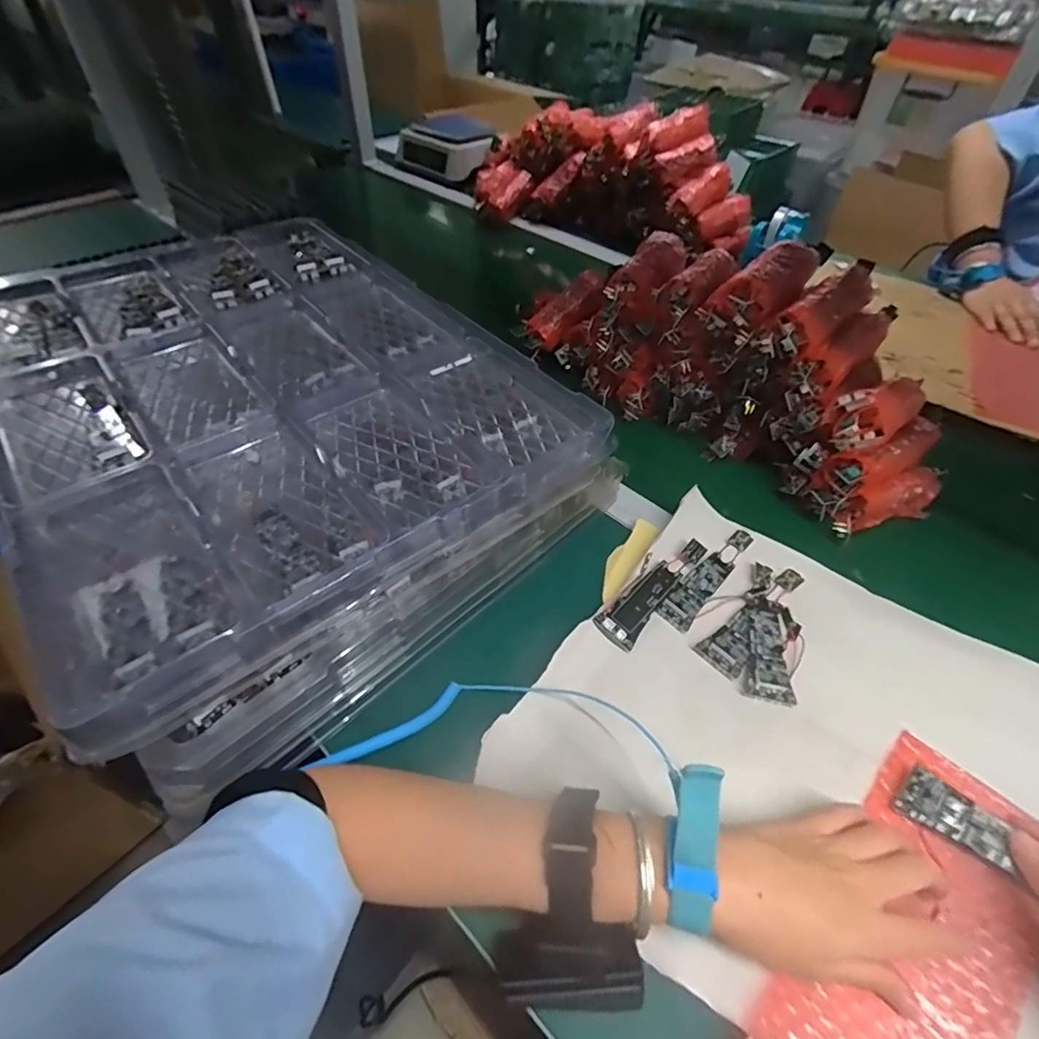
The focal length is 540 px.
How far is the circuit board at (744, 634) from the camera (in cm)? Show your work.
Edge pixels: (757, 563), (757, 697)
Physical span ≈ 10.4 cm
Apparent span = 697 − 563 = 134 px
Distance = focal length × physical span ÷ apparent span = 540 × 10.4 ÷ 134 = 41.9 cm
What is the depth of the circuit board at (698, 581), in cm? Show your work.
Edge pixels: (741, 530), (670, 624)
Physical span ≈ 9.8 cm
Apparent span = √((741 − 670)² + (624 − 530)²) = 118 px
Distance = focal length × physical span ÷ apparent span = 540 × 9.8 ÷ 118 = 44.8 cm
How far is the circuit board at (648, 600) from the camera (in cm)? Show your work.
Edge pixels: (692, 539), (612, 643)
Physical span ≈ 10.4 cm
Apparent span = √((692 − 612)² + (643 − 539)²) = 131 px
Distance = focal length × physical span ÷ apparent span = 540 × 10.4 ÷ 131 = 42.9 cm
